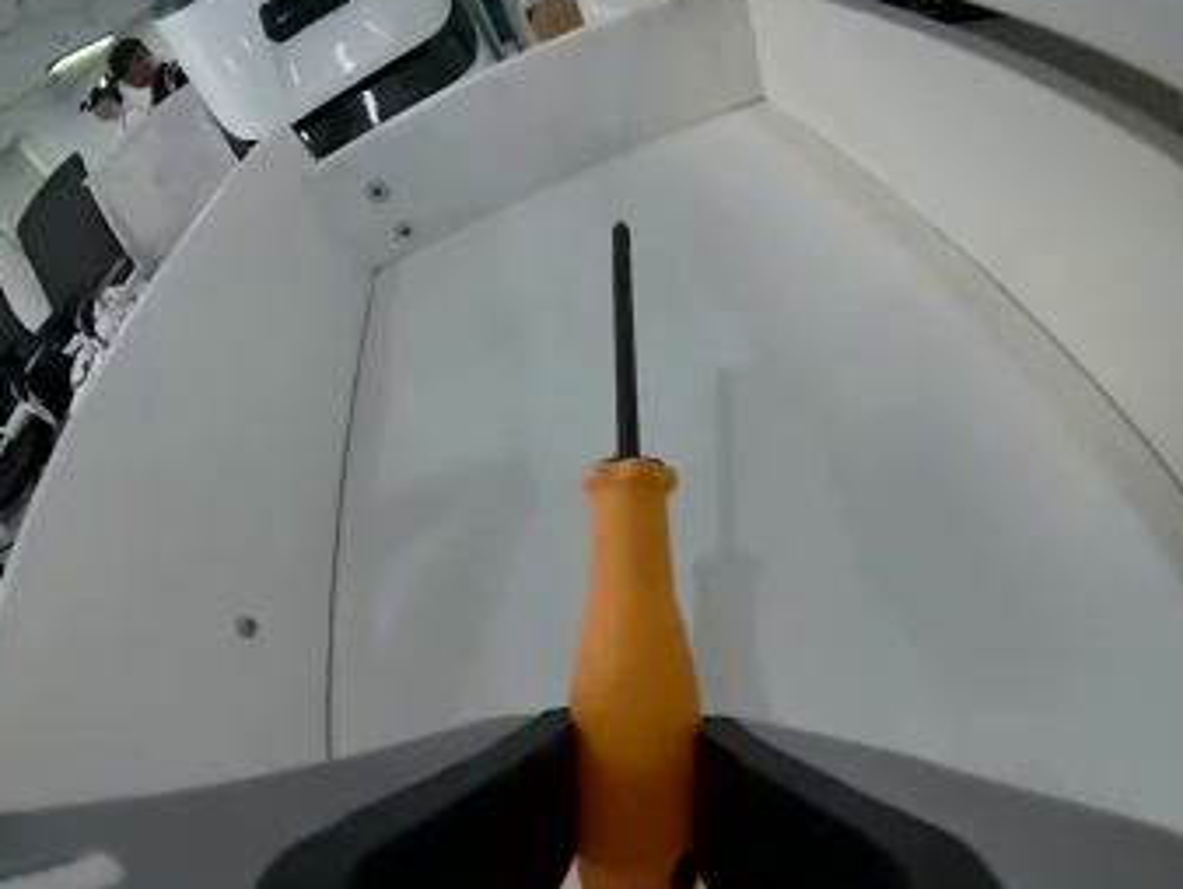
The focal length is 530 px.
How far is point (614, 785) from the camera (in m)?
0.096
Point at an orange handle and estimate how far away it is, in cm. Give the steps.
Pixel: (631, 705)
Edge pixels: (572, 703), (698, 703)
Span in pixels = 698 - 572 = 126 px
Physical span ~ 2.5 cm
Distance from the camera = focal length * physical span / span in pixels = 530 * 2.5 / 126 = 10.5 cm
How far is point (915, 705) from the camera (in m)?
0.114
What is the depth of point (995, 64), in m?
0.121
